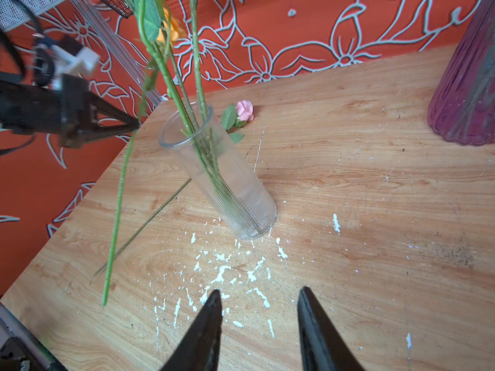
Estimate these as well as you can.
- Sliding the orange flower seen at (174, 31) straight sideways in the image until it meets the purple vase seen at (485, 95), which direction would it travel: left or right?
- Right
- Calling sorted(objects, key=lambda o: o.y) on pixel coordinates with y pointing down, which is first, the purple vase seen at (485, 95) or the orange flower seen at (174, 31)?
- The orange flower
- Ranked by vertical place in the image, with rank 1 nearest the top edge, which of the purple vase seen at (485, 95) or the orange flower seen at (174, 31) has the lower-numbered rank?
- The orange flower
